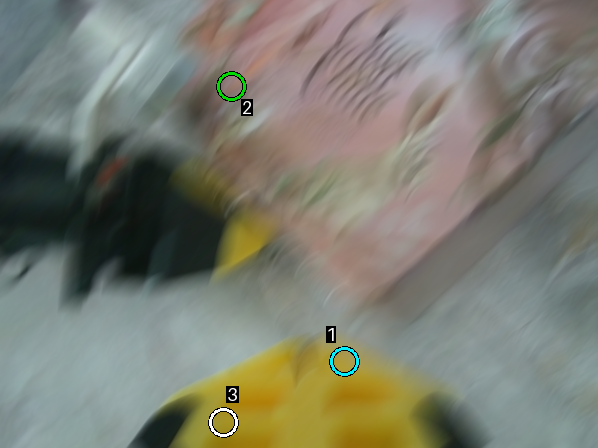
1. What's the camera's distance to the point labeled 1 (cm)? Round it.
approximately 8 centimeters
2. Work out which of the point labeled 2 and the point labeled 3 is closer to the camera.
the point labeled 3
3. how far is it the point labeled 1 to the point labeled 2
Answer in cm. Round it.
approximately 18 centimeters
